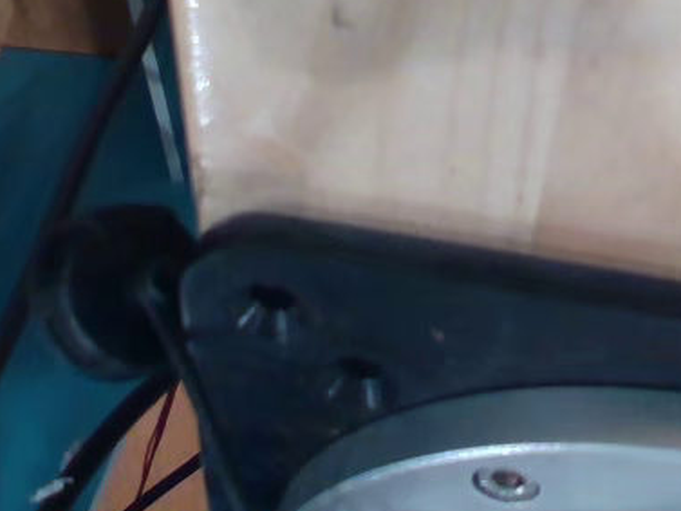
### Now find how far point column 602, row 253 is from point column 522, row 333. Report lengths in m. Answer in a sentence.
I get 0.014 meters.

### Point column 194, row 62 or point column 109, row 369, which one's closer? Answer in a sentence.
The nearer one is point column 194, row 62.

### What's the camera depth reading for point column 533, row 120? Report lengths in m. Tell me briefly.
Maybe 0.117 meters.

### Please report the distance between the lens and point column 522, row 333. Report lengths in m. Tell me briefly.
Depth: 0.135 meters.

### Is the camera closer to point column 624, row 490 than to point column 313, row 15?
no

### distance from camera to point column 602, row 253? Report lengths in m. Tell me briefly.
Somewhere near 0.130 meters.

